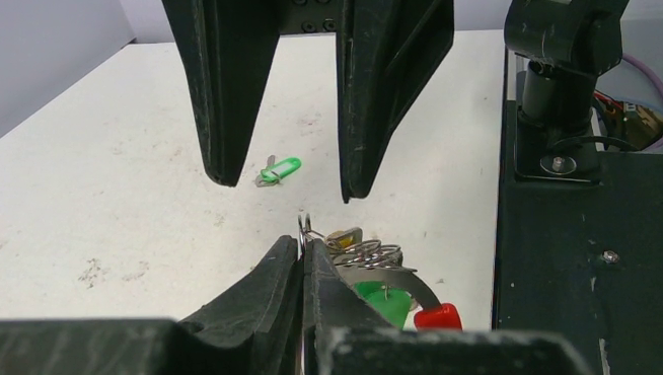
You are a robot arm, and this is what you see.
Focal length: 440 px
Depth reading at the spot at (278, 16)? In centimeters, please.
approximately 18 centimeters
How far is the spot at (561, 275) from where the picture was taken? In centimeters, please.
approximately 33 centimeters
Camera-to-spot at (163, 197) range? In centimeters, please.
approximately 48 centimeters
Distance, the spot at (252, 252) to the spot at (163, 197)? In centimeters, please.
approximately 15 centimeters
What distance is the spot at (570, 103) from the camera at? In centimeters, please.
approximately 42 centimeters
Distance from camera to the spot at (252, 252): does it exceed 70 centimeters?
nope
Where along the depth axis is the spot at (532, 185), counting from the camera? In centimeters, please.
approximately 40 centimeters
Give the depth of the spot at (60, 244) relative to the camera. In centimeters, please.
approximately 44 centimeters
